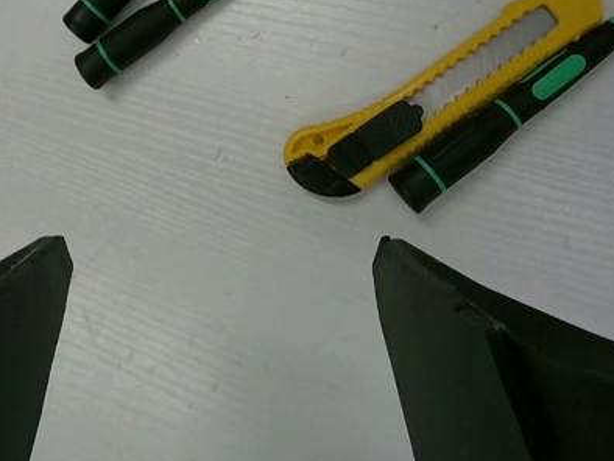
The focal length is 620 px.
Suppose the black-green screwdriver at (510, 114) stays put and the gripper edges right from the camera's view. Does the gap between them shrink? Answer: yes
Holding the gripper still, which way must the black-green screwdriver at (510, 114) be shifted, right or left as the camera sees it, to end up at the gripper? Answer: left
Which direction, right or left, would a camera pan that heads toward the yellow utility knife at (441, 91)? Answer: right
